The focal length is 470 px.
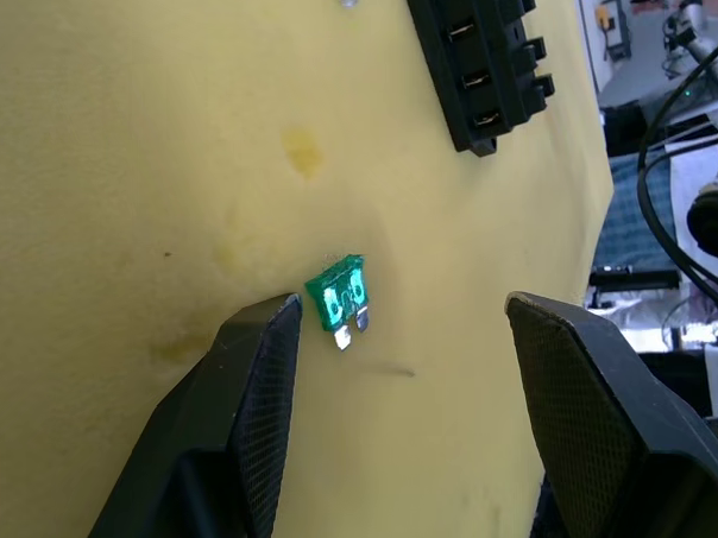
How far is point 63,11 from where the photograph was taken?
7.0 cm

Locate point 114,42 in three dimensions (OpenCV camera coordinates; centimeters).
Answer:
(-4.0, -3.7, 7.6)

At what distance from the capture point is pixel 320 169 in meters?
0.115

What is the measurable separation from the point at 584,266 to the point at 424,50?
0.239 meters

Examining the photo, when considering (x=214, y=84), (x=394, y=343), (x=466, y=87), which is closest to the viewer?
(x=214, y=84)

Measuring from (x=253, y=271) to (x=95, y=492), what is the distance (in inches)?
1.82

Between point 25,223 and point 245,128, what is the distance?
4.6cm

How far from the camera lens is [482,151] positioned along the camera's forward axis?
19.4 cm

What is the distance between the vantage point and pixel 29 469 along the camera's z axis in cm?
6.2

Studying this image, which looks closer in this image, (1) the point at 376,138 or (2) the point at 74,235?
(2) the point at 74,235

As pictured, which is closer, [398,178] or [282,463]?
[282,463]

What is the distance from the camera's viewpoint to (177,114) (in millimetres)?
85

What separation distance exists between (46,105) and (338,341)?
71 mm

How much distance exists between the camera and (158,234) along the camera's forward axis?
3.14 inches

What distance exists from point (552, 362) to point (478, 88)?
0.124 m

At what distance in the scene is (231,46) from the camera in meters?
0.096

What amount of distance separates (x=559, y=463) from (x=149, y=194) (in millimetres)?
80

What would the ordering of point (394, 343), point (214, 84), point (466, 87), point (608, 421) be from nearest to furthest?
point (608, 421), point (214, 84), point (394, 343), point (466, 87)

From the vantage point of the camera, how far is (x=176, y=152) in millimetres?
84

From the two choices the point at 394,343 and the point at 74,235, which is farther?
the point at 394,343

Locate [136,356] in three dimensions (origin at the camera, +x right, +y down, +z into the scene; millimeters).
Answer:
(-36, 14, 75)

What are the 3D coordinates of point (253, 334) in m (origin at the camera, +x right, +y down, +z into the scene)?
(-0.016, 0.010, 0.071)

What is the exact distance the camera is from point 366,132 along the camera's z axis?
0.133m
